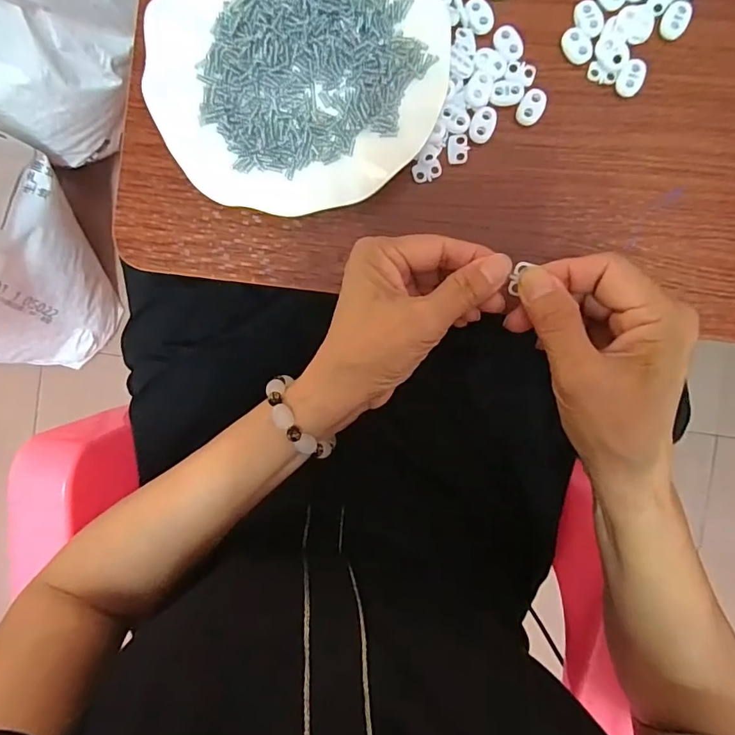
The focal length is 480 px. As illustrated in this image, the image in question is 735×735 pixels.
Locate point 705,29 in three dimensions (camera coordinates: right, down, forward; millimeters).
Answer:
(212, -214, 307)

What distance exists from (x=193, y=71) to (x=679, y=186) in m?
0.322

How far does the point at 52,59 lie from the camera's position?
1.769 feet

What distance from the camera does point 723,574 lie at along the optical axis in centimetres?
87.2

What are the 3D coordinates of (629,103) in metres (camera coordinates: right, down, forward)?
(0.166, -0.169, 0.310)

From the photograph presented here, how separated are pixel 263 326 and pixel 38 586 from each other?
0.273m

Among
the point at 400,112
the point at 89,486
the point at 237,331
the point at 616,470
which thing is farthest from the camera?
the point at 237,331

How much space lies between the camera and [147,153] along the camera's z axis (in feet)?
1.022

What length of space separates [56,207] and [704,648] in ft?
2.706

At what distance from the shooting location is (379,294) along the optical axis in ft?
0.809

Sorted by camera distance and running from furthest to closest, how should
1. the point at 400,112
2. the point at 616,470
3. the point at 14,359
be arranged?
the point at 14,359
the point at 400,112
the point at 616,470

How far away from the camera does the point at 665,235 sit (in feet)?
1.035

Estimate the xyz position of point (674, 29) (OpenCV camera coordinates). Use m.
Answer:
(0.191, -0.212, 0.303)

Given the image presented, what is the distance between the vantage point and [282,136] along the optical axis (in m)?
0.303

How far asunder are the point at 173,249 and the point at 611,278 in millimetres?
269

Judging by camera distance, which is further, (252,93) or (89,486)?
(89,486)

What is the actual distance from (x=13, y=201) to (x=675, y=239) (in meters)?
0.743

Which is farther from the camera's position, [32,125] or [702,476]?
[702,476]

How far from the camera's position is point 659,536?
262 mm

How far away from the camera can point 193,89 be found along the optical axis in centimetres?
29.9

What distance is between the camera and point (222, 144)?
0.299 metres

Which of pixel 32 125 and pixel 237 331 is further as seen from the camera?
pixel 32 125

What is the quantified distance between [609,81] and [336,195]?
7.44 inches
